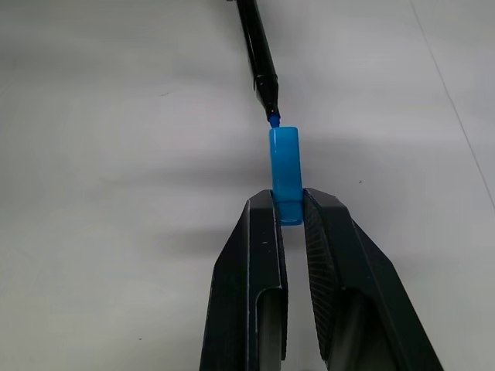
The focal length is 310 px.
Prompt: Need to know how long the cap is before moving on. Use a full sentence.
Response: The overall length of the cap works out to 3.3 cm.

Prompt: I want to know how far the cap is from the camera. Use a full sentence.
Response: By my estimate, the cap is 10.0 cm from the camera.

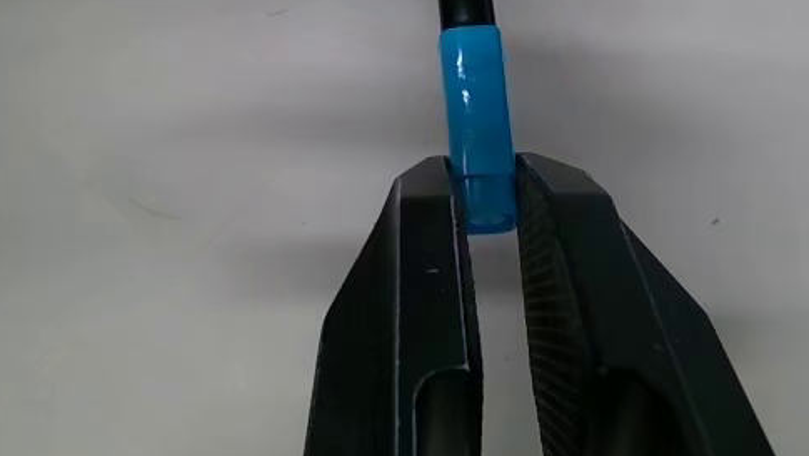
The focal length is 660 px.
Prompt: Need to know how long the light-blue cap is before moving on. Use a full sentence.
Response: The overall length of the light-blue cap works out to 3.2 cm.

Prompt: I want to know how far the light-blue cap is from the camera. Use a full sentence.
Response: By my estimate, the light-blue cap is 9.9 cm from the camera.

